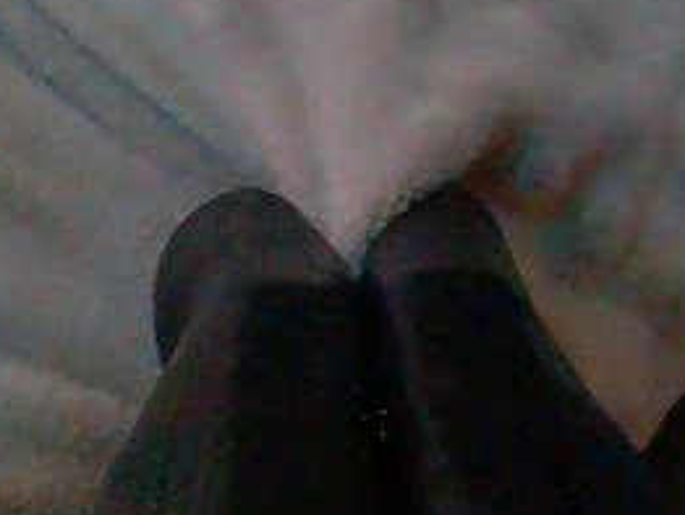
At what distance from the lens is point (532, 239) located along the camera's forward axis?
106mm

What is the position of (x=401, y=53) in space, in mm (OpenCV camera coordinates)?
(6, -20, 101)

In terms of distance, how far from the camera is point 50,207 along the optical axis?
0.348 feet

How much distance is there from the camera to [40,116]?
0.110m

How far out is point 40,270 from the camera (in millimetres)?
102

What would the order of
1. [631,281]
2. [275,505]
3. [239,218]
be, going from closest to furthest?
1. [275,505]
2. [239,218]
3. [631,281]

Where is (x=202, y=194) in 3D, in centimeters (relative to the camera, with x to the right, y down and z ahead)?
(-1.4, -0.6, 10.4)

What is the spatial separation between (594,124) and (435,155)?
0.025 meters

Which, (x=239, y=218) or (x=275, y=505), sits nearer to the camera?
(x=275, y=505)

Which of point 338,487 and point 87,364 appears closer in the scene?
point 338,487

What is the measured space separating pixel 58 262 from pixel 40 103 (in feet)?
0.064

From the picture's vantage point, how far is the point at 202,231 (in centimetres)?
8.4

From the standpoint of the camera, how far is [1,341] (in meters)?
0.097

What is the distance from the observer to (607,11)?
0.401 ft

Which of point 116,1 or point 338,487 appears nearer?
point 338,487

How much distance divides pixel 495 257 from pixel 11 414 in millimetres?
45

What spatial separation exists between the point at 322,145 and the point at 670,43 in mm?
52

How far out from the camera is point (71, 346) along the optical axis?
0.099 metres

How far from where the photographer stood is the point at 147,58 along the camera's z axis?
4.29 inches

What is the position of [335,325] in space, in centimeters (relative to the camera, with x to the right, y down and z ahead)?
(-0.1, 0.5, 7.3)

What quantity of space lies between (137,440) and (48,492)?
0.025 metres

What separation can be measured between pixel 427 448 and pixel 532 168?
0.143 ft

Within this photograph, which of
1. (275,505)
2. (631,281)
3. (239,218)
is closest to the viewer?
(275,505)
